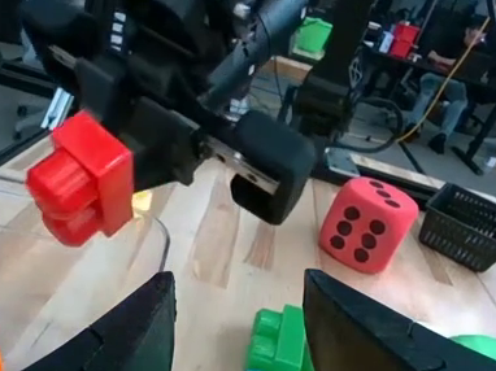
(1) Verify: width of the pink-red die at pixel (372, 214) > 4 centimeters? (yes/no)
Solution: Yes
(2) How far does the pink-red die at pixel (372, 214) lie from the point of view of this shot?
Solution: 43.5 centimeters
